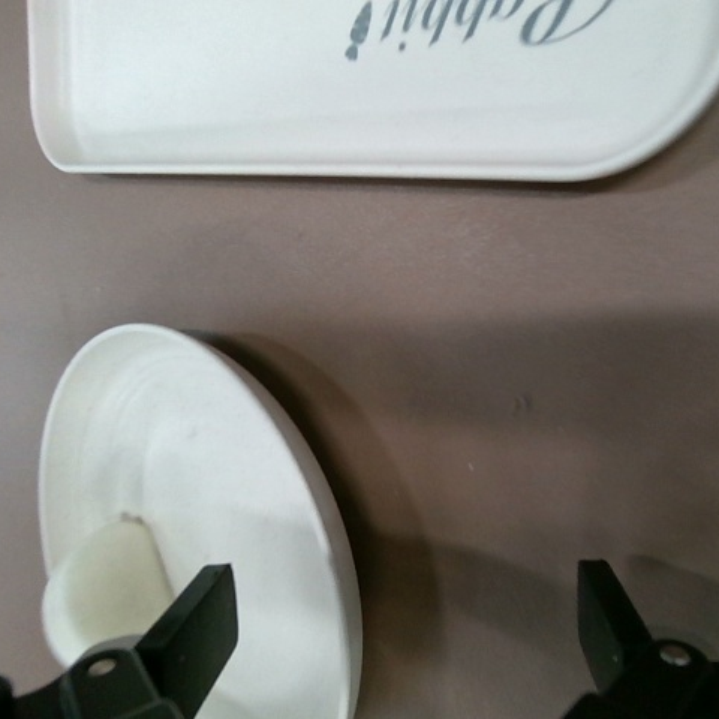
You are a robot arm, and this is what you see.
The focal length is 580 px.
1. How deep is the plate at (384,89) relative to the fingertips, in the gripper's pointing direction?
24 mm
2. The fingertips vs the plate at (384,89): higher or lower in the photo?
lower
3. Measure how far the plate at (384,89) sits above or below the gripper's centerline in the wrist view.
up 139 mm
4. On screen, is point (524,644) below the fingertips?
yes
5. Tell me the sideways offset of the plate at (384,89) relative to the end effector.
left 7 mm
